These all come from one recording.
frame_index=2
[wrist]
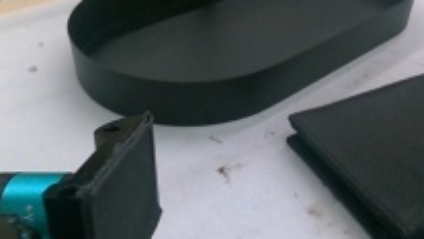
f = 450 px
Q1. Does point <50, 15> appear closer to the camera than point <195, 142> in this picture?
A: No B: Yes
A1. A

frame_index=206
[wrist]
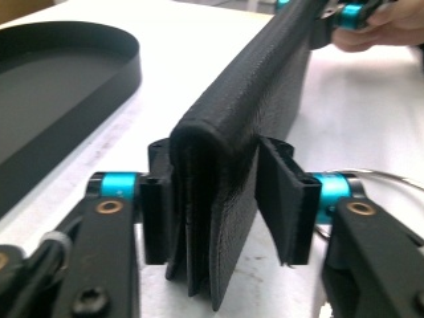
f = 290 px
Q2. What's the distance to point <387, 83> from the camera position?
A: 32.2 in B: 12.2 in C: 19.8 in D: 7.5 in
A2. B

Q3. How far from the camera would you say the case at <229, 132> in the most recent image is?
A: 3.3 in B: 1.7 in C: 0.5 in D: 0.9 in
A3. A

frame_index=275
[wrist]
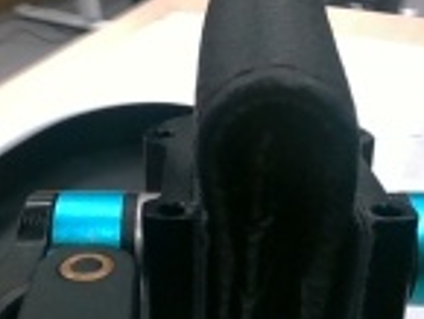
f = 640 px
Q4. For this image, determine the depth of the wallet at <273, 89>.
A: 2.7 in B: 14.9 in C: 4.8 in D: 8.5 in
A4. A

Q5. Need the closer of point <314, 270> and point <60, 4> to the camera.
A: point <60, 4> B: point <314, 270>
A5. B

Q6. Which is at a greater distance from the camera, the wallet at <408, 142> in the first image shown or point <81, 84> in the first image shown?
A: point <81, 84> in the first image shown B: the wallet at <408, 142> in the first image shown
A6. A

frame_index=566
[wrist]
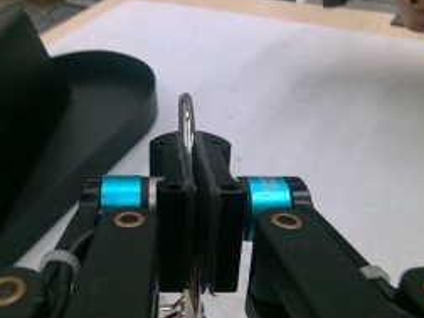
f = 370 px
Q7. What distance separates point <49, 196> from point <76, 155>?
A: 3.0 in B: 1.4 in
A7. A

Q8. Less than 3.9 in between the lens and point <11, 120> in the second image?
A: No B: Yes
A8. A

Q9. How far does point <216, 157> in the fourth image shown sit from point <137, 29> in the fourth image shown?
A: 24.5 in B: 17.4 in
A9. B

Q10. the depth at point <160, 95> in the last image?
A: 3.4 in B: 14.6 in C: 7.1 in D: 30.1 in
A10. B

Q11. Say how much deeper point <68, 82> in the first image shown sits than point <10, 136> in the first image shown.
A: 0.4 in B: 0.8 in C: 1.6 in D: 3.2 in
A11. C

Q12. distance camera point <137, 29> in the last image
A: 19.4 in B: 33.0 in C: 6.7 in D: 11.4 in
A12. A

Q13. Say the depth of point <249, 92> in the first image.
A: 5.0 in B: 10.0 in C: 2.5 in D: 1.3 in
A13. B

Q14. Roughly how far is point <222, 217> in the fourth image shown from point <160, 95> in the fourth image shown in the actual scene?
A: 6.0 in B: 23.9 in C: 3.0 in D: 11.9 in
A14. D

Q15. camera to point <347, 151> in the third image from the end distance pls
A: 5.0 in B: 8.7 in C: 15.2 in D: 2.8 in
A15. B

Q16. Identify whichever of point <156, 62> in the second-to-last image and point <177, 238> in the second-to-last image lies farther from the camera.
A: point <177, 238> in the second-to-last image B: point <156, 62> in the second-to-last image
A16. B

